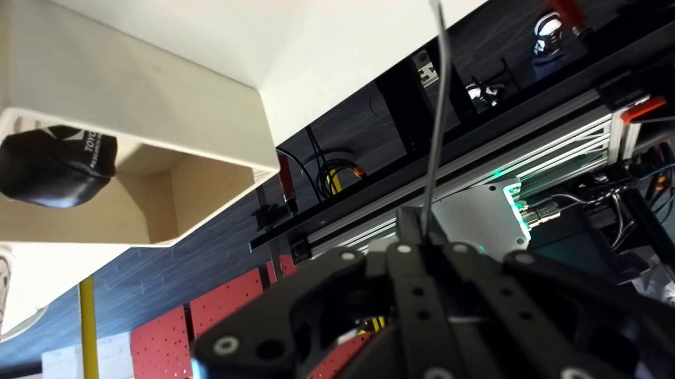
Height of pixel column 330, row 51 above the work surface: 0.0cm.
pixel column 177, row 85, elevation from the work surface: 2.2cm.
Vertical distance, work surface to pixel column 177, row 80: 1.8cm.
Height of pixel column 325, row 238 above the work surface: 1.9cm.
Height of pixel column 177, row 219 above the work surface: 4.8cm.
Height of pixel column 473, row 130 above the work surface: 0.0cm.
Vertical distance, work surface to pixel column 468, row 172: 2.4cm.
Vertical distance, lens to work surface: 16.7cm.
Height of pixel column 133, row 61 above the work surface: 1.7cm.
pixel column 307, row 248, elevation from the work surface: 2.2cm.
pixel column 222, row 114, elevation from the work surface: 3.2cm.
